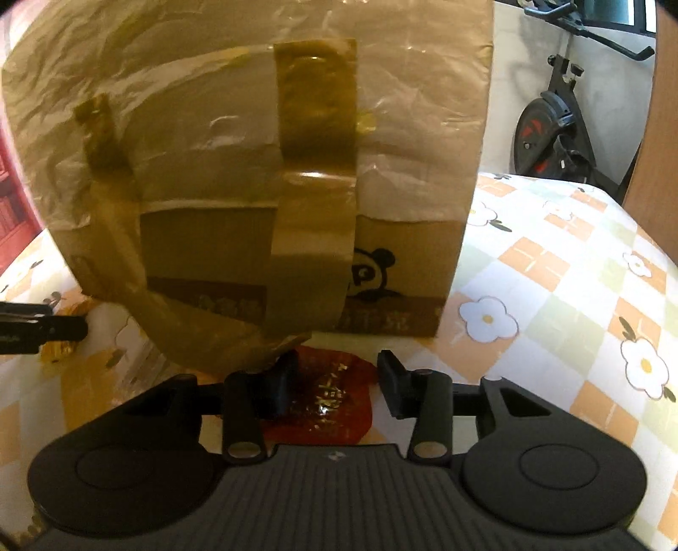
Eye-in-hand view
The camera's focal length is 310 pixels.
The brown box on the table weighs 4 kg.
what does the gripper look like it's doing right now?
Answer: It looks like it's picking up or handling a shiny red packet in front of a brown box.
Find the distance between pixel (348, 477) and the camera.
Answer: Relative to the camera, pixel (348, 477) sits at a depth of 49 millimeters.
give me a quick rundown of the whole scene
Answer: A black gripper is at a shiny red packet on a table with a checkered, flower-patterned cloth. A large brown box with shiny tape-like strips stands right behind it. There's an exercise bike against the wall in the background.
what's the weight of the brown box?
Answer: 4 kg
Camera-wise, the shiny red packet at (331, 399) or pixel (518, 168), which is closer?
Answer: For the shiny red packet at (331, 399) versus pixel (518, 168), closer to the camera is the shiny red packet at (331, 399).
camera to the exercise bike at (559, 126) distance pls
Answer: The depth at the exercise bike at (559, 126) is 846 millimeters.
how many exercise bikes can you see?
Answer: There is one exercise bike.
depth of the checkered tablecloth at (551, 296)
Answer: The checkered tablecloth at (551, 296) appears at a camera distance of 201 millimeters.
